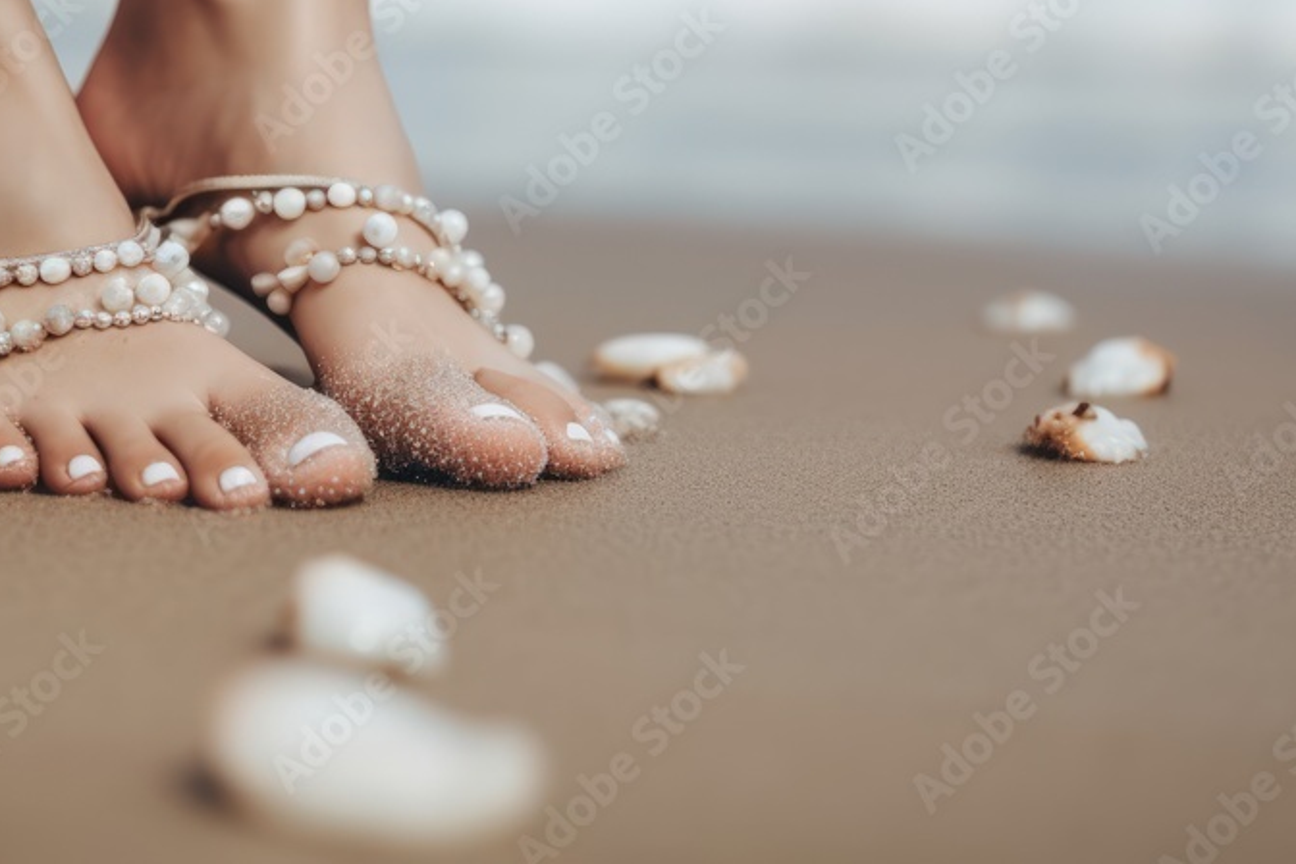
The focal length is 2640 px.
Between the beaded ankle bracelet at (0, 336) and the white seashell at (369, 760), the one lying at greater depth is the beaded ankle bracelet.
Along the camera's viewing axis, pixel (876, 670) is 21.8 inches out.
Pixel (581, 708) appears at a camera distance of 21.2 inches.
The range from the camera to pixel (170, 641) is 22.0 inches.
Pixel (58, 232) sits 27.4 inches from the camera.
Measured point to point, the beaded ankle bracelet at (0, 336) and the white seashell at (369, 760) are 8.5 inches apart.
